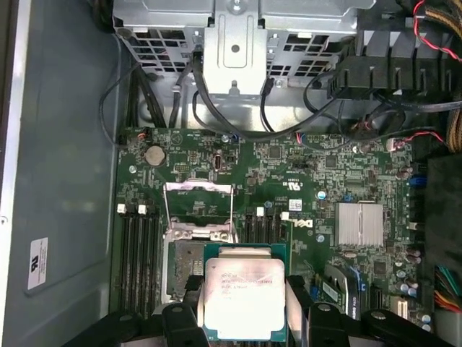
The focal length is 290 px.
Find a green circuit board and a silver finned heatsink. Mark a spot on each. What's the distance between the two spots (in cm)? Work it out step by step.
Green circuit board: pixel (299, 183), depth ≈ 29.4 cm
Silver finned heatsink: pixel (358, 220), depth ≈ 28.1 cm
Gap in the image plane ≈ 6.6 cm
Depth gap = 29.4 − 28.1 = 1.3 cm
Distance = √(gap in the image plane² + depth gap²) = √(6.6² + 1.3²) = 6.7 cm
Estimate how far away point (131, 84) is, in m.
0.315
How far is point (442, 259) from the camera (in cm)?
24.7
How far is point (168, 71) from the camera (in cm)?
30.7
